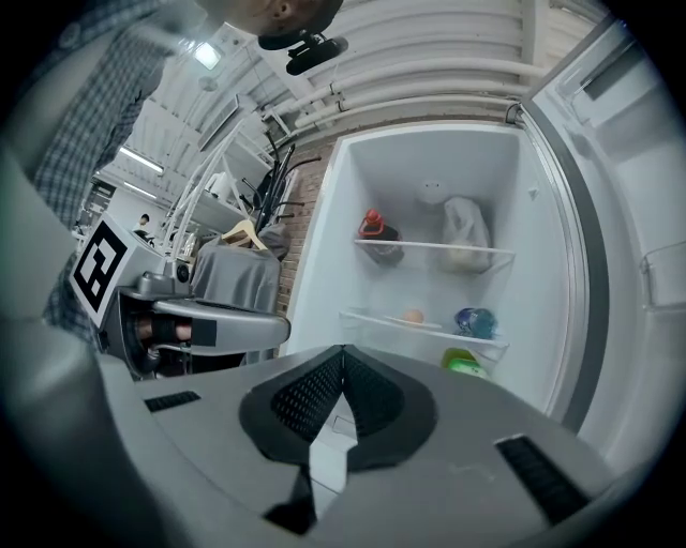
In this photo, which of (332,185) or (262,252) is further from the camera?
(262,252)

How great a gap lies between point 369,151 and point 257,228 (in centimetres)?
53.3

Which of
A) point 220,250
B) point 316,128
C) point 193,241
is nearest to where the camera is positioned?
point 220,250

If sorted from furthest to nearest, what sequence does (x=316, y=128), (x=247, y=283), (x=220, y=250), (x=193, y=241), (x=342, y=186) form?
(x=316, y=128), (x=193, y=241), (x=220, y=250), (x=247, y=283), (x=342, y=186)

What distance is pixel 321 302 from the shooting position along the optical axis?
350mm

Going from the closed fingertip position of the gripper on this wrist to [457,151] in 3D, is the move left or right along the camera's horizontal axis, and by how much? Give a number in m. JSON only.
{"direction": "right", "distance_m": 0.277}

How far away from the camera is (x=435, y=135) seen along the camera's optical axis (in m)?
0.27

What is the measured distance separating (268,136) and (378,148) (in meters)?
0.57

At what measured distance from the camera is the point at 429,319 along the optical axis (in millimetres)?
554

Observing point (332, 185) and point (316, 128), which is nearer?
point (332, 185)

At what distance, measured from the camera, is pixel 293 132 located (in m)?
1.32

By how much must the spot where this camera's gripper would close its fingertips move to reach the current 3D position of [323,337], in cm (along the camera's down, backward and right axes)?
(11.1, -26.3, -4.1)

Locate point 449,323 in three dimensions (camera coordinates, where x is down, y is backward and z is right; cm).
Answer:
(19.9, -51.5, 39.0)

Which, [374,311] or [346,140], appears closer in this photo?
[346,140]

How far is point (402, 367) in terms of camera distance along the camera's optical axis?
0.07 m

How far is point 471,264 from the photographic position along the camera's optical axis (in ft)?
1.36

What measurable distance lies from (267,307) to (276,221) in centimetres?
37.9

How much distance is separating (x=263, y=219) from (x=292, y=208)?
0.69 metres

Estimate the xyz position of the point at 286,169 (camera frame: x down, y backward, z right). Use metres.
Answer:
(-0.498, -0.707, -0.281)

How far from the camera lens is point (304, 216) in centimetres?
117.6

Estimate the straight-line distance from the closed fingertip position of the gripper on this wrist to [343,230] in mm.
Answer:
330

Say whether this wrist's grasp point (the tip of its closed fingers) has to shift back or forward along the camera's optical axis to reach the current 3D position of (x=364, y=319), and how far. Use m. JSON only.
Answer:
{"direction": "forward", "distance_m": 0.279}

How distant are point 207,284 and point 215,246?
0.539ft

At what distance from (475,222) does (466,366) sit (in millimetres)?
388

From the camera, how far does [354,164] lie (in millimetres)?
404

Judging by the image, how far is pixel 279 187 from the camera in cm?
68.6

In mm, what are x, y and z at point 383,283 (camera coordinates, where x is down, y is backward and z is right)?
(56, -666, 168)
